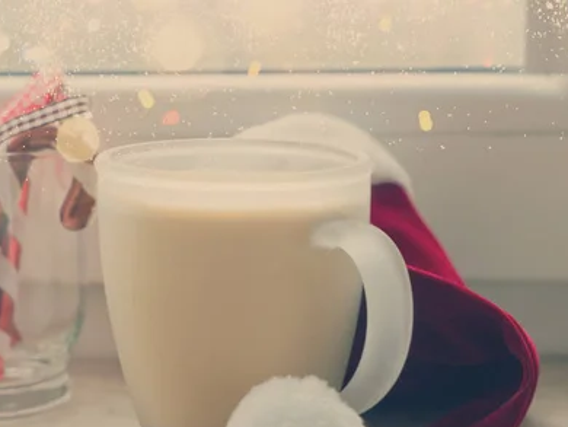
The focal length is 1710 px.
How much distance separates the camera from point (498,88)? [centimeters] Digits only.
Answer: 76.1
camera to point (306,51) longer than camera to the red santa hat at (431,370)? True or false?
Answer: True.
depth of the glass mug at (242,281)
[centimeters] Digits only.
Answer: 59.5
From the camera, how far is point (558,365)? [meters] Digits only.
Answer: 0.779
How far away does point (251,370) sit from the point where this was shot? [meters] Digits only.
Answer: 0.608
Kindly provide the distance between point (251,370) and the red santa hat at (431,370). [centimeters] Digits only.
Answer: 10.3
